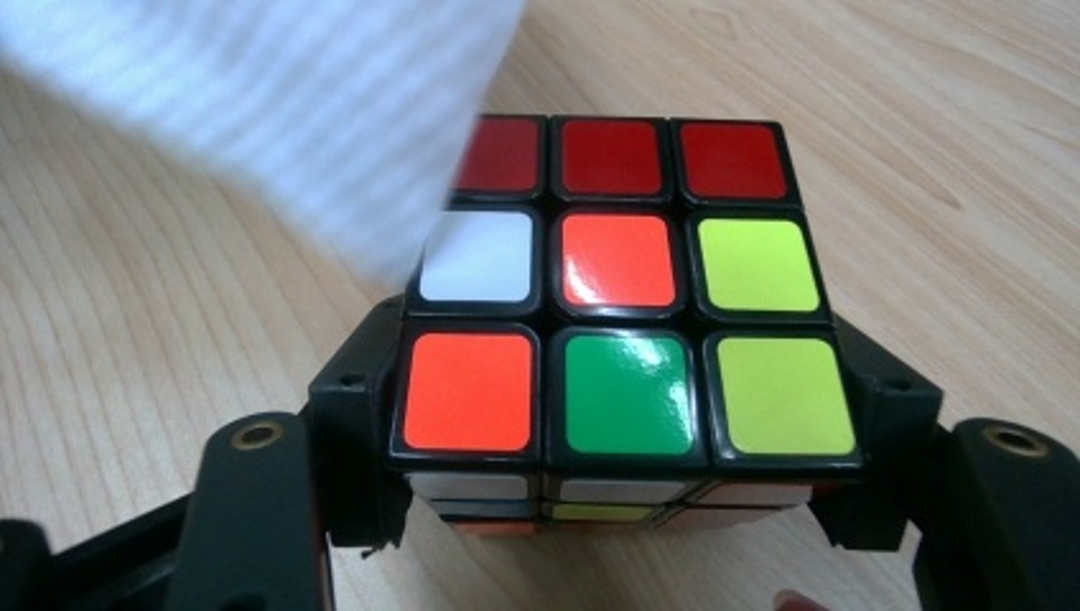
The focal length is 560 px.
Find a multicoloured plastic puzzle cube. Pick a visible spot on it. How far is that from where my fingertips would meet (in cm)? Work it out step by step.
Where the fingertips would meet: at (582, 337), depth ≈ 11.2 cm
Multicoloured plastic puzzle cube: at (620, 385), depth ≈ 5.9 cm
Ahead = object depth − fingertip depth = 5.9 − 11.2 = -5.3 cm
Right of the fingertips ≈ 0.0 cm
Down from the fingertips ≈ 0.2 cm
Distance = √(ahead² + right² + down²) = √((-5.3)² + 0.0² + 0.2²) = 5.3 cm
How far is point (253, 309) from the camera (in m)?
0.142
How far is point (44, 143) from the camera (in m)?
0.169
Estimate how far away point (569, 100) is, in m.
0.180
